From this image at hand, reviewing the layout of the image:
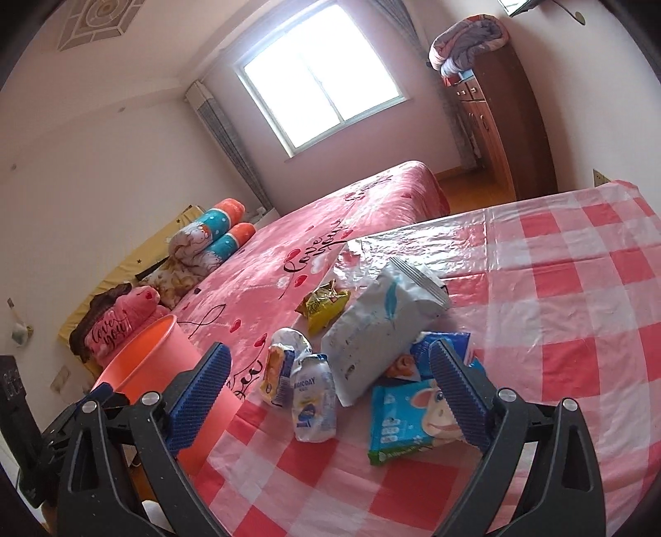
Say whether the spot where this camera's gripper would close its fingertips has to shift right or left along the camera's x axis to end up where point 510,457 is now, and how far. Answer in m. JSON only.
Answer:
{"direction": "right", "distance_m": 0.042}

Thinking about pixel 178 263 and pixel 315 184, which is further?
pixel 315 184

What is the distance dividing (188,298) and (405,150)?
2.25m

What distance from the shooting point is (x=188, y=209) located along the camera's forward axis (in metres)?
2.27

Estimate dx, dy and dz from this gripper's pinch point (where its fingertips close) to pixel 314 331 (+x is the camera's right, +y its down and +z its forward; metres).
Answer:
(-0.027, 0.043, 0.215)

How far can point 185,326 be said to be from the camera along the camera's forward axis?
1.10 m

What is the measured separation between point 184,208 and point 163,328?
7.938ft

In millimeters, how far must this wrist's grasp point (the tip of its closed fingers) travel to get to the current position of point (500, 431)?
92

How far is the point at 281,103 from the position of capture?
2.33 metres

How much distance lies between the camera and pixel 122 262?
163.1 centimetres

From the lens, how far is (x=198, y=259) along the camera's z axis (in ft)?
5.81

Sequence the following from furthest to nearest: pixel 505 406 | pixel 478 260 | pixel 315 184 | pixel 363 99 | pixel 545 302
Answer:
pixel 315 184 > pixel 363 99 > pixel 478 260 > pixel 545 302 > pixel 505 406

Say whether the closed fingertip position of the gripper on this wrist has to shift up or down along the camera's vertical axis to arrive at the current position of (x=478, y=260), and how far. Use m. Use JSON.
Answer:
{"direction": "up", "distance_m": 0.052}

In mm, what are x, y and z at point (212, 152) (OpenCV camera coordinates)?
(-1493, -1499, 2643)

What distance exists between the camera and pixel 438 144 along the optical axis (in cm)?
203.0

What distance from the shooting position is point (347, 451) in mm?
186

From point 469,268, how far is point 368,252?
0.665ft

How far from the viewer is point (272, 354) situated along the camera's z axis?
29.4 cm

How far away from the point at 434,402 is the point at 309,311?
0.752ft

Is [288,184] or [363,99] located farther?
[288,184]

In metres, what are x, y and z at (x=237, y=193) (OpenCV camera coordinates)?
(-1.172, -0.981, 2.870)

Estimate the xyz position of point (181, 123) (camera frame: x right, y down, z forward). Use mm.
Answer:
(-1841, -1827, 2296)

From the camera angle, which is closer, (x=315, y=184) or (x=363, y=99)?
(x=363, y=99)

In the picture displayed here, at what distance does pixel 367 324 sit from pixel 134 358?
1.402ft

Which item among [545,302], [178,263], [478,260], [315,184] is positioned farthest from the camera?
[315,184]

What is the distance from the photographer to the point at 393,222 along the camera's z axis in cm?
76.0

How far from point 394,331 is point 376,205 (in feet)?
2.68
